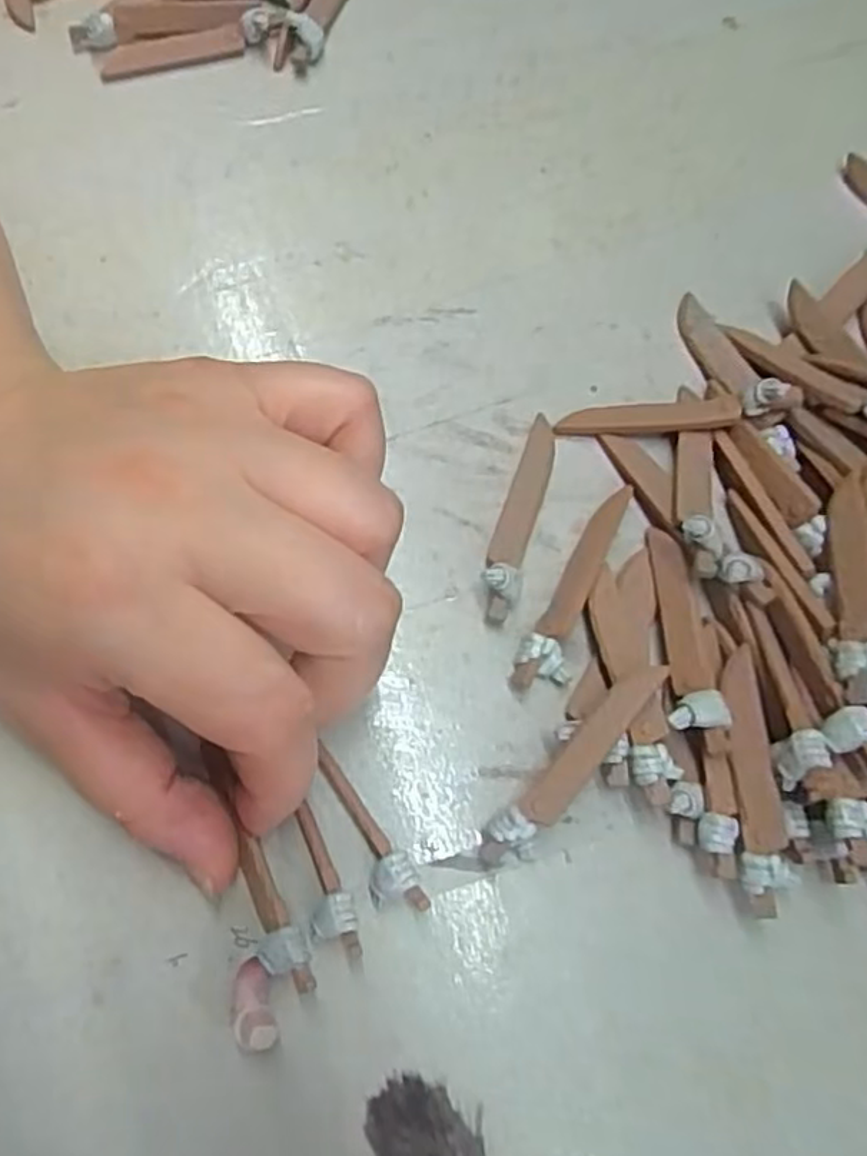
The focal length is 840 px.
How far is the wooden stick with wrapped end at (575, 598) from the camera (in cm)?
21.1
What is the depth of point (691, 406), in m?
0.21
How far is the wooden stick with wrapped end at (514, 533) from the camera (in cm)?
21.5
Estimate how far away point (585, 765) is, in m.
0.19
